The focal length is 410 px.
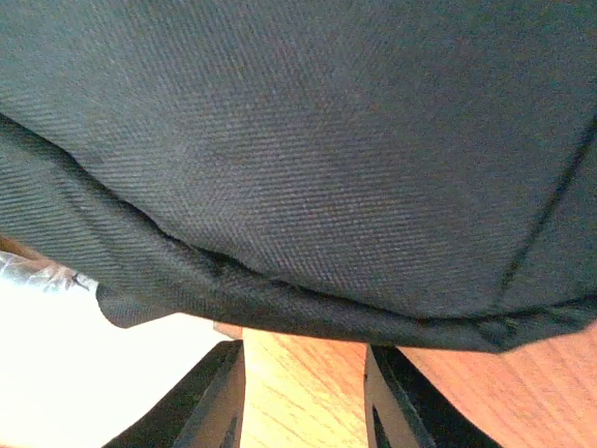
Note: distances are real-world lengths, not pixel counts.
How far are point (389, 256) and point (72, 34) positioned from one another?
2.42 inches

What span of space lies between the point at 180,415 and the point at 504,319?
5.6cm

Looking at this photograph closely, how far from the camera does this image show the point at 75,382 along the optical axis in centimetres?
14.3

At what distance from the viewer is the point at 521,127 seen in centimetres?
6.6

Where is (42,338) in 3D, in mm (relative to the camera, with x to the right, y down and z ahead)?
(-91, 41, 144)

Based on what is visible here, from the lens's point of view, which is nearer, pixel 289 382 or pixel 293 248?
pixel 293 248

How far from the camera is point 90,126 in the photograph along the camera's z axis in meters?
0.064

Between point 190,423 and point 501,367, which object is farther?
point 501,367

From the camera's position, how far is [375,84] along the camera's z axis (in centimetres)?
6.3

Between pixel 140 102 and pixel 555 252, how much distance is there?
73 millimetres

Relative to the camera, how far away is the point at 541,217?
6.7 centimetres

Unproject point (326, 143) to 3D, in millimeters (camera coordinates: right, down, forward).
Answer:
(4, -13, 63)

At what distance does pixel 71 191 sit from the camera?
67 millimetres

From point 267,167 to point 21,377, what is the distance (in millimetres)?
139

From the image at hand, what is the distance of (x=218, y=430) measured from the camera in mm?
79

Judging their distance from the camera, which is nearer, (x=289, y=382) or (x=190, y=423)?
(x=190, y=423)

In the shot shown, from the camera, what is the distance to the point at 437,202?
2.57 inches

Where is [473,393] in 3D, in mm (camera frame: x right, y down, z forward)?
(59, 57, 136)

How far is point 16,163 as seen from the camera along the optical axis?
67 millimetres

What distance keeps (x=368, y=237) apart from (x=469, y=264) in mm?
17
